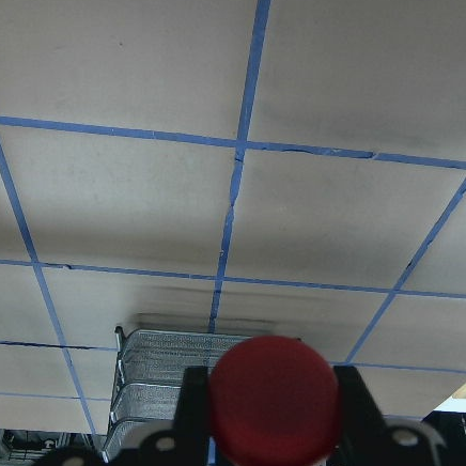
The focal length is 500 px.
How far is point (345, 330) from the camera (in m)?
0.77
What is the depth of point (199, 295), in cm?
69.6
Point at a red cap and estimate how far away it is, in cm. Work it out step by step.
Pixel: (276, 420)
Endpoints: (211, 403), (338, 403)
Apparent size = 338 - 211 = 127 px
True size ≈ 3.4 cm
Distance from the camera = focal length × true size / apparent size = 500 × 3.4 / 127 = 13.4 cm
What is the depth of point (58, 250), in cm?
62.2
